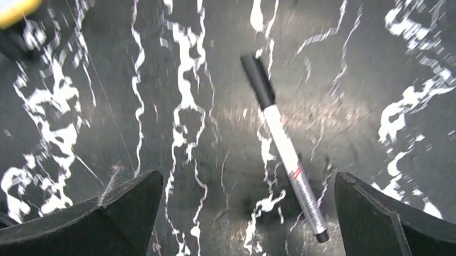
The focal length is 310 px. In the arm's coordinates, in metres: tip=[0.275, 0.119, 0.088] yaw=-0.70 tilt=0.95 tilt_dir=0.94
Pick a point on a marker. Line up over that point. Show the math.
Marker: at (254, 68)
Going straight down, the gripper lands at: (260, 173)
Error right in the picture ≈ -0.004 m
Error up in the picture ≈ 0.078 m
Picture right, in the arm's axes = (cos(yaw), sin(yaw)) = (cos(-0.70), sin(-0.70)) = (0.765, -0.644)
Picture up, in the arm's axes = (-sin(yaw), cos(yaw)) = (0.644, 0.765)
Move = error right × picture right + error up × picture up = -0.004 × (0.765, -0.644) + 0.078 × (0.644, 0.765) = (0.047, 0.062) m
Goal = tip + move = (0.275, 0.119) + (0.047, 0.062) = (0.322, 0.181) m
Length of the move = √(0.047² + 0.062²) = 0.078 m
Lined up to begin with (within 0.02 m)? 0.078 ≥ 0.02, so no
